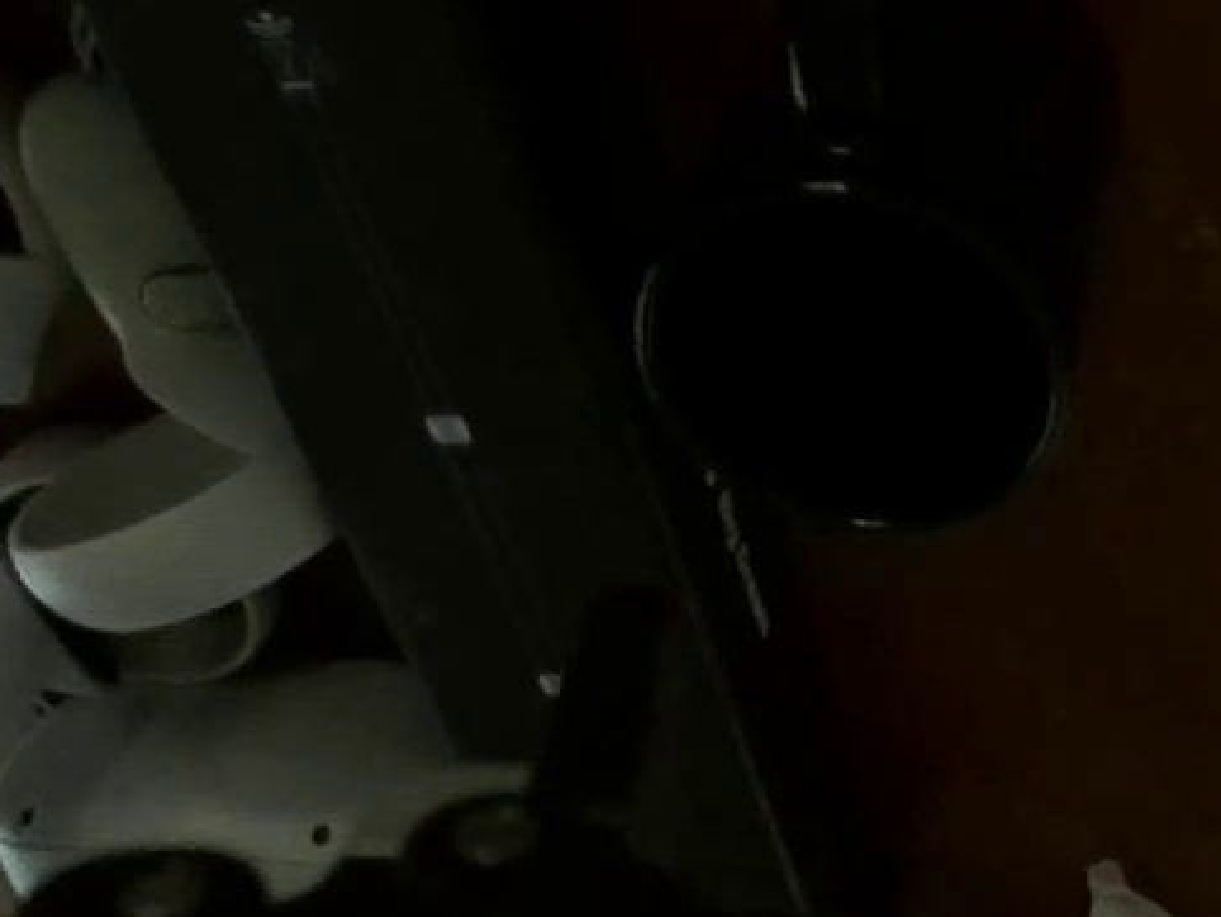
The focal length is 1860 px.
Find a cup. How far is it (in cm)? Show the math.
Location: (865, 290)
Edges: (738, 124), (1085, 272)
Size in pixels = sqrt((1085 - 738)^2 + (272 - 124)^2) = 377 px
Physical size ≈ 6.9 cm
Depth = focal length * physical size / size in pixels = 1860 * 6.9 / 377 = 34.0 cm
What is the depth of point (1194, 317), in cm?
43.6
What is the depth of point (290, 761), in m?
0.527
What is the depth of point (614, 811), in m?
0.126
